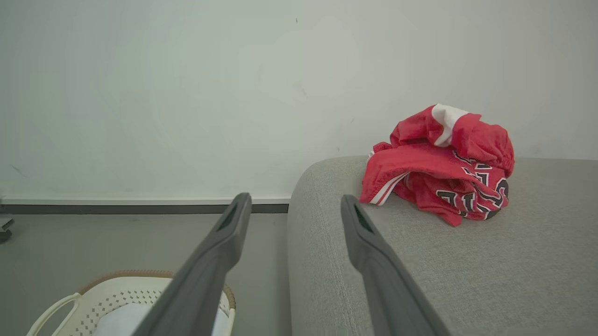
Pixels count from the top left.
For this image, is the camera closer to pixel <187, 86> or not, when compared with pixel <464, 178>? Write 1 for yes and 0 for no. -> 0
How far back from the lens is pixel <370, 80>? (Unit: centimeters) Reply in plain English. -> Around 62.7 centimeters.
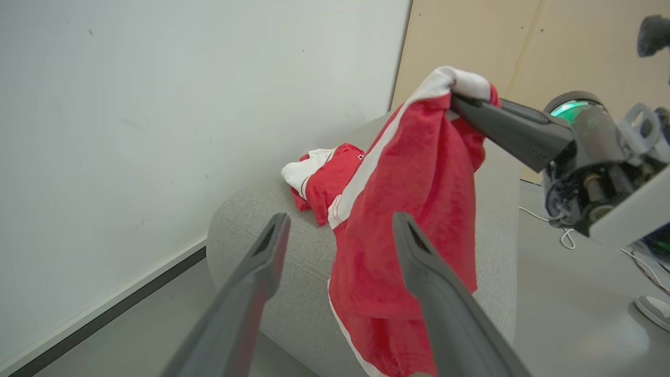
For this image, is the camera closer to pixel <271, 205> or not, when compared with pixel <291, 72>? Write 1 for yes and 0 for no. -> 1
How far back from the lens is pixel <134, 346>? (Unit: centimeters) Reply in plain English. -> Around 56.3 centimeters.
